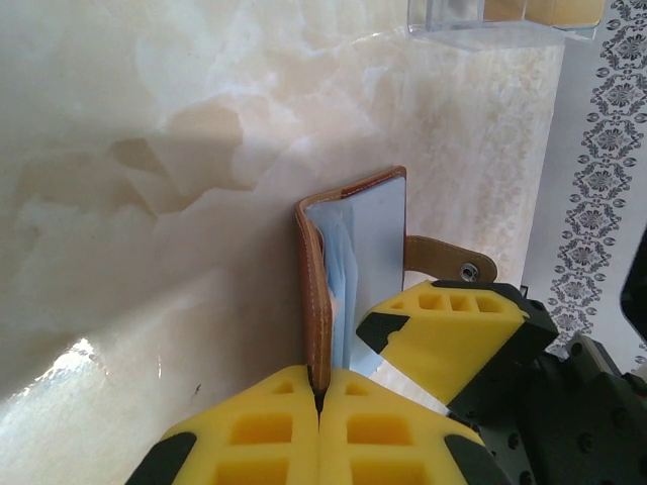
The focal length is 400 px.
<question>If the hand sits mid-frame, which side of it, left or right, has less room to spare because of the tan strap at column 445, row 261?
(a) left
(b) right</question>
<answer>b</answer>
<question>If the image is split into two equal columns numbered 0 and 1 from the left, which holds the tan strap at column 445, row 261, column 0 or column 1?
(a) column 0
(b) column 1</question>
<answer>b</answer>
